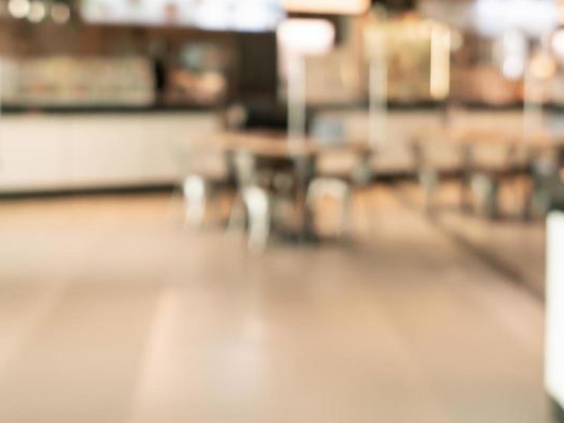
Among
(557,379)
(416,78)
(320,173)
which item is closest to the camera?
(557,379)

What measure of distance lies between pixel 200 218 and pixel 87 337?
4678mm

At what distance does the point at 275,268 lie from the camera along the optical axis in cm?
800

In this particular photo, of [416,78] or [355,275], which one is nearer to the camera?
[355,275]

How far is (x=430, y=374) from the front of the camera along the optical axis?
5294mm

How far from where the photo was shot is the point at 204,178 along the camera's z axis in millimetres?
10094

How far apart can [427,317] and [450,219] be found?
14.5ft

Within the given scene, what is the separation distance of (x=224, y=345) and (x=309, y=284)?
1.79m

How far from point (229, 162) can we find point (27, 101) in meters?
3.31

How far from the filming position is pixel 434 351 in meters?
5.73

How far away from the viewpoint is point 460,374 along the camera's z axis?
5.32 metres

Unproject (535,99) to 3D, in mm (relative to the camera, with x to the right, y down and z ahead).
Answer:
(3496, -1566, 13835)

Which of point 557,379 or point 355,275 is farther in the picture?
point 355,275

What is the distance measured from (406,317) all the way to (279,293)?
101 cm

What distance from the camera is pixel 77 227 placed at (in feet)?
32.4

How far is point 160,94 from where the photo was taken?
45.2ft

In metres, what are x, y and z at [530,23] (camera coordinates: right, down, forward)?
(4.29, -3.26, 17.19)

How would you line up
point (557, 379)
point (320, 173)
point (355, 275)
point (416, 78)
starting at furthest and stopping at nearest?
point (416, 78)
point (320, 173)
point (355, 275)
point (557, 379)

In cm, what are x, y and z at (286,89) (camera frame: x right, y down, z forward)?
(6, -182, 1473)

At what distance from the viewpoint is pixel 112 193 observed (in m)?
12.5

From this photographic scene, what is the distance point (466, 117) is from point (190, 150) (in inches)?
179

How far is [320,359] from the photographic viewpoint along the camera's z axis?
18.1 ft

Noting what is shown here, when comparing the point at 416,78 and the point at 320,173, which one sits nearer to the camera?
the point at 320,173
